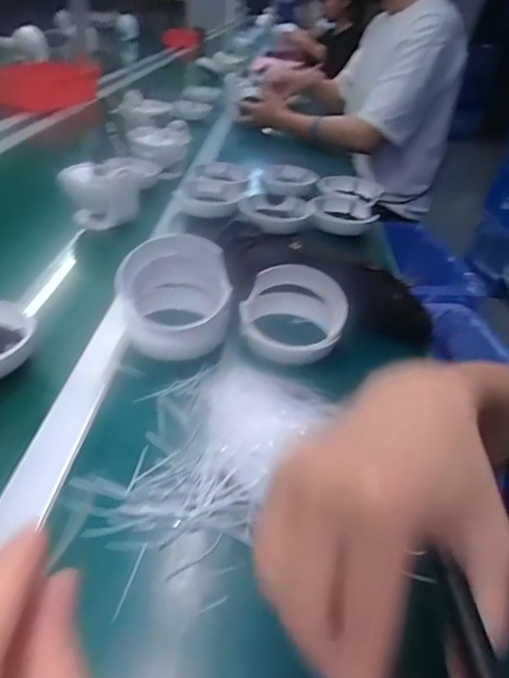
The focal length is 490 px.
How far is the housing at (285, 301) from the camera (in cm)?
56.5
